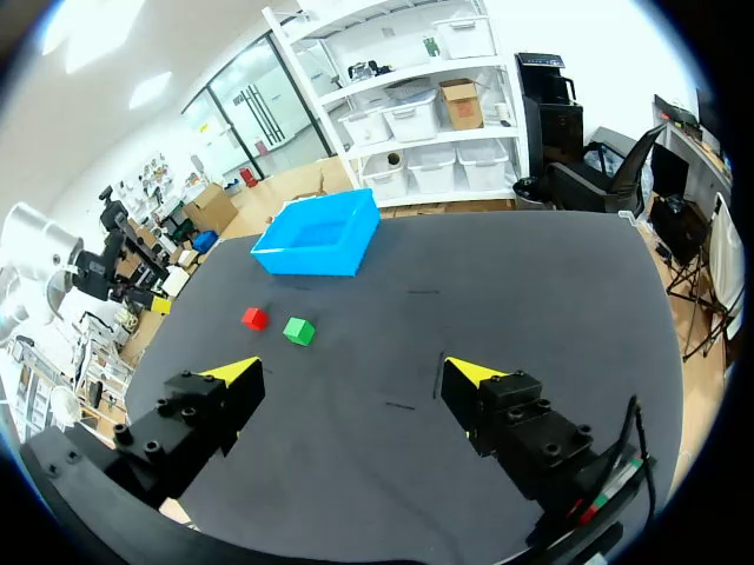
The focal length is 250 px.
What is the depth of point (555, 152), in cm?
101.8
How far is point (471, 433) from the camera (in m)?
0.072
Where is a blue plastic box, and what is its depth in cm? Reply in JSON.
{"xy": [321, 236], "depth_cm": 54.3}
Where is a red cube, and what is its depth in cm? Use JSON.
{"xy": [255, 318], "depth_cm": 40.4}
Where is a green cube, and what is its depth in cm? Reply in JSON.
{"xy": [299, 330], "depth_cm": 34.2}
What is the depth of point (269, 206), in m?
2.677
